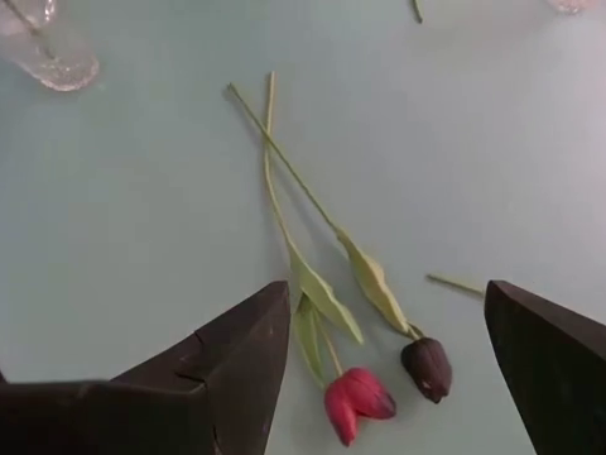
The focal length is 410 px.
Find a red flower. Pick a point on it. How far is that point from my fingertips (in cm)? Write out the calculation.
Where the fingertips would meet: at (399, 298), depth ≈ 10.9 cm
Red flower: at (357, 397), depth ≈ 29.3 cm
Ahead = object depth - fingertip depth = 29.3 - 10.9 = 18.4 cm
Right of the fingertips ≈ -1.1 cm
Down from the fingertips ≈ 10.3 cm
Straight-line distance = √(ahead² + right² + down²) = √(18.4² + (-1.1)² + 10.3²) = 21.1 cm
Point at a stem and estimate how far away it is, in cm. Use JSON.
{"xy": [231, 87], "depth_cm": 38.9}
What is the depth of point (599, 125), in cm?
40.6
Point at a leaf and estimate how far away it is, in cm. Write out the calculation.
Location: (304, 321)
Opposite edges: (303, 293), (309, 369)
Apparent size = √((309 - 303)² + (369 - 293)²) = 76 px
Real size ≈ 5.9 cm
Distance from the camera = focal length · real size / apparent size = 410 · 5.9 / 76 = 31.8 cm
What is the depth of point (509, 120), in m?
0.400
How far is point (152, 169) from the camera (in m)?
0.362
